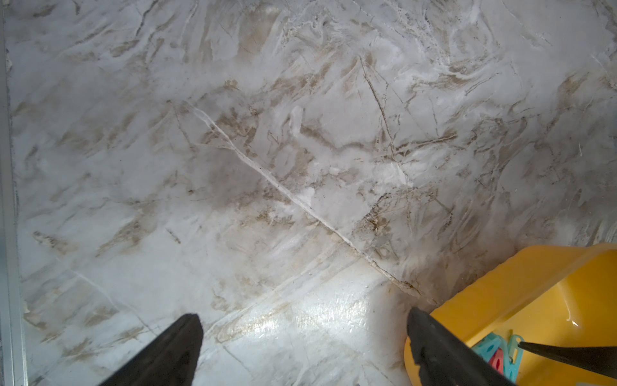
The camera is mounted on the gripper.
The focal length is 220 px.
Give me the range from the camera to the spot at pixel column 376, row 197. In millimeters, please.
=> Around 234mm.
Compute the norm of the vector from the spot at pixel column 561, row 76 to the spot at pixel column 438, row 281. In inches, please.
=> Looks like 11.4in.
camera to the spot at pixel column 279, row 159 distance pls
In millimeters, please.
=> Somewhere near 219mm.
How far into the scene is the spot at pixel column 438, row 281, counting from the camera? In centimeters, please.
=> Maybe 24.4cm.
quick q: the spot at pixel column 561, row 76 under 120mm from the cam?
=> No
